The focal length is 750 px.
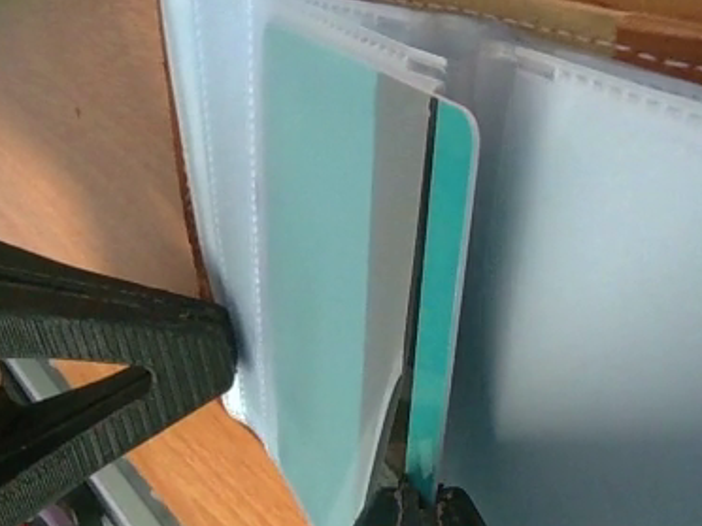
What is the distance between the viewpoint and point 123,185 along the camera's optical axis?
20.3cm

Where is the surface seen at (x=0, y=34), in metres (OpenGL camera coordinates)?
(-0.116, 0.076, -0.256)

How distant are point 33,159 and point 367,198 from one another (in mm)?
208

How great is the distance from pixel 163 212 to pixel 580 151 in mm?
131

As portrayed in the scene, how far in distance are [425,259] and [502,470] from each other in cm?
3.2

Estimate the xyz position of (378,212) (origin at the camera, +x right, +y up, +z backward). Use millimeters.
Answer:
(4, 6, -91)

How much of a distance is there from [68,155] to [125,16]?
73 mm

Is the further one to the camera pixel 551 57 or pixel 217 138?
pixel 217 138

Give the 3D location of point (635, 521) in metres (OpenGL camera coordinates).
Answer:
(0.031, -0.029, -0.079)

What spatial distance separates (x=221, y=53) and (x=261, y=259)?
0.035m

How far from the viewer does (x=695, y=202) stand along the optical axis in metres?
0.065

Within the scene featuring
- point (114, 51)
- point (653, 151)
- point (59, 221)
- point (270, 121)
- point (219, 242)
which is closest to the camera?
point (653, 151)

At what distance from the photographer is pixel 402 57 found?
3.23 inches

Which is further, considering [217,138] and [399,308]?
[217,138]

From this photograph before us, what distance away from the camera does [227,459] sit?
0.643 ft

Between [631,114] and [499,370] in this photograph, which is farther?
[499,370]

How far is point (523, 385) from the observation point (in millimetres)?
87

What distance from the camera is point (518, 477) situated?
93 millimetres

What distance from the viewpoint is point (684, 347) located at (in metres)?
0.069

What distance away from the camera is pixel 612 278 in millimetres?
74

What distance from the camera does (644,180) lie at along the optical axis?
6.9 cm

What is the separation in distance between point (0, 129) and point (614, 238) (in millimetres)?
273

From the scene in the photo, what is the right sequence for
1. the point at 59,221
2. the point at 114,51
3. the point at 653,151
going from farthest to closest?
the point at 59,221 > the point at 114,51 > the point at 653,151
